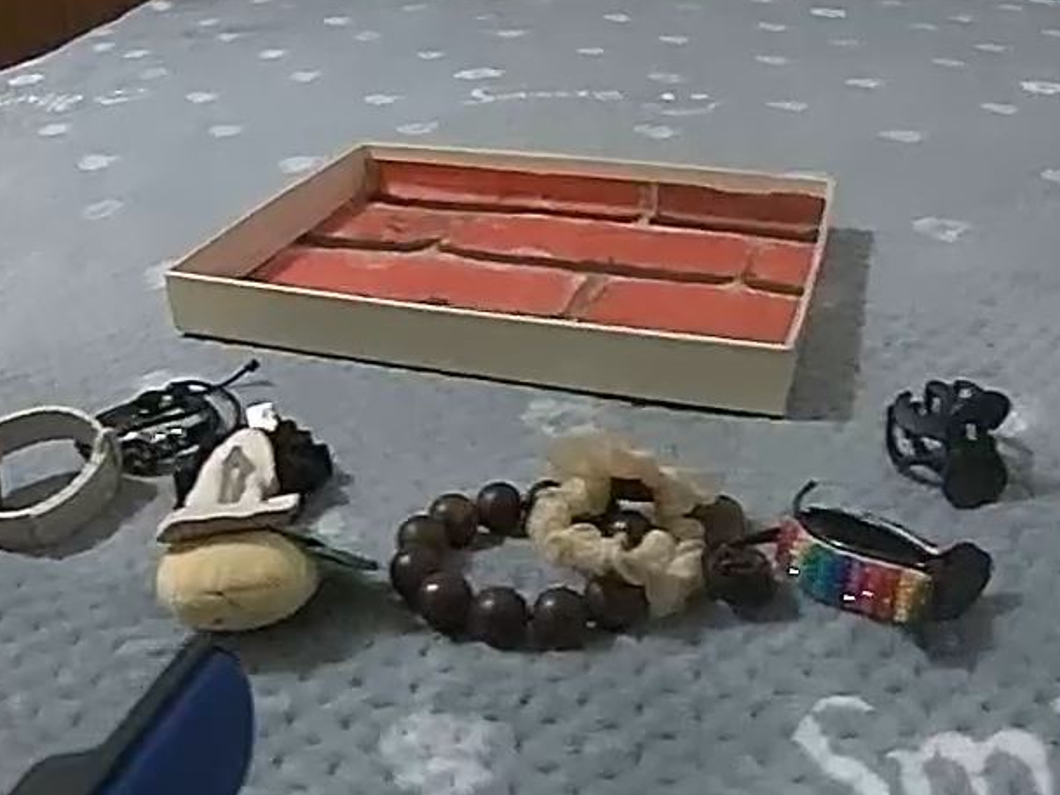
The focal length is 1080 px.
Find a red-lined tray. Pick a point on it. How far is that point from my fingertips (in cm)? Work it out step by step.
Where the fingertips would meet: pixel (698, 623), depth ~ 12.9 cm
Red-lined tray: pixel (478, 342), depth ~ 48.9 cm
Forward = object depth - fingertip depth = 48.9 - 12.9 = 36.0 cm
Right of the fingertips ~ -9.8 cm
Down from the fingertips ~ -2.9 cm
Straight-line distance = sqrt(forward**2 + right**2 + down**2) = sqrt(36.0**2 + (-9.8)**2 + (-2.9)**2) = 37.4 cm
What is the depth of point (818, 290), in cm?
59.6
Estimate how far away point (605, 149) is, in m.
0.83
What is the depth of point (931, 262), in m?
0.63
